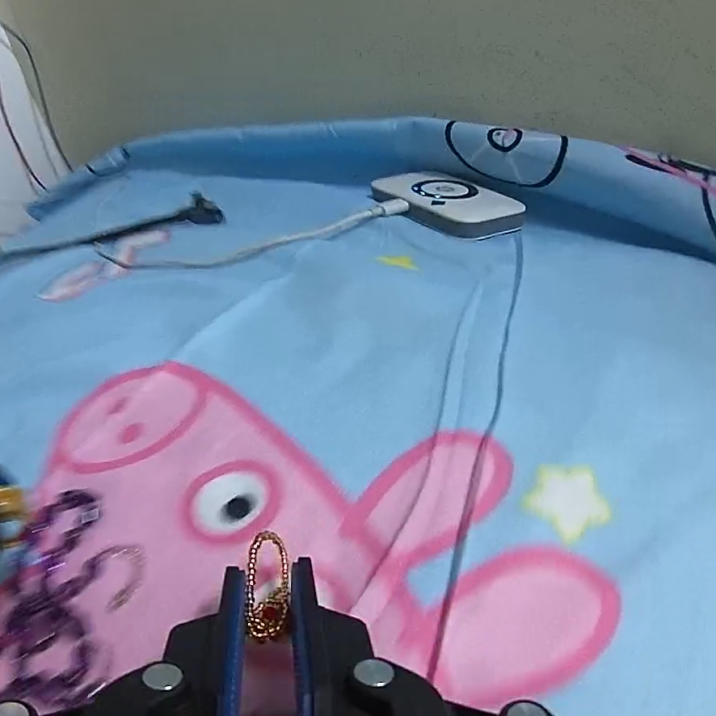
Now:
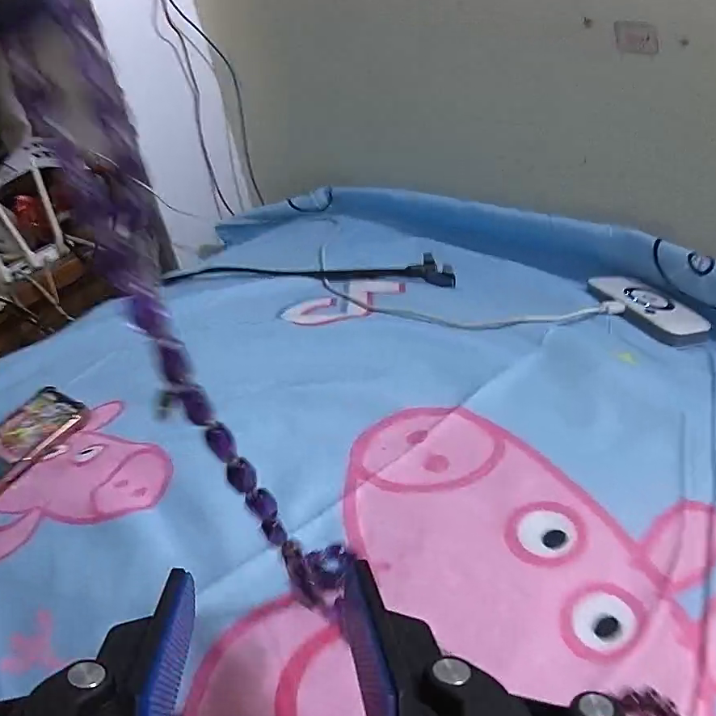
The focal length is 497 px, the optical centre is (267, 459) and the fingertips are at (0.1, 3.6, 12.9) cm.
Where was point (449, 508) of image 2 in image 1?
[130, 485]
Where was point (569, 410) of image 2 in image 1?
[306, 340]
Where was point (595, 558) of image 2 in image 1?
[287, 528]
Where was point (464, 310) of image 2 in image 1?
[222, 247]
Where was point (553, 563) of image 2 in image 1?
[227, 542]
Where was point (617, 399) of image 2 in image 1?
[372, 315]
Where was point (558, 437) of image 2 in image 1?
[282, 377]
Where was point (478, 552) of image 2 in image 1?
[146, 536]
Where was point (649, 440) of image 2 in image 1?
[404, 360]
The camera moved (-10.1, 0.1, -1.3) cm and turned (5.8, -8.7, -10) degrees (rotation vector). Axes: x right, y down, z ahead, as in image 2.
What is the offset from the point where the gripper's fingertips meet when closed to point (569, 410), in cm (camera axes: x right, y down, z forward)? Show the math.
Same point in image 1: (306, 340)
Lens distortion: too large to triangulate
Depth by eye ≈ 21.7 cm
Right of the camera ≈ 15.3 cm
Down from the camera ≈ -2.5 cm
From the fingertips = (right, down, depth) − fingertips = (15.3, -2.5, 21.7) − (0.1, 3.6, 12.9) = (15.2, -6.1, 8.8) cm
Between the fingers? no
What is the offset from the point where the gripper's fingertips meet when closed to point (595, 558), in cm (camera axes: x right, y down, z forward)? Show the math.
Same point in image 1: (287, 528)
Lens distortion: too large to triangulate
Depth by eye ≈ 15.5 cm
Right of the camera ≈ 12.4 cm
Down from the camera ≈ 3.7 cm
From the fingertips = (right, down, depth) − fingertips = (12.4, 3.7, 15.5) − (0.1, 3.6, 12.9) = (12.3, 0.1, 2.6) cm
Between the fingers? no
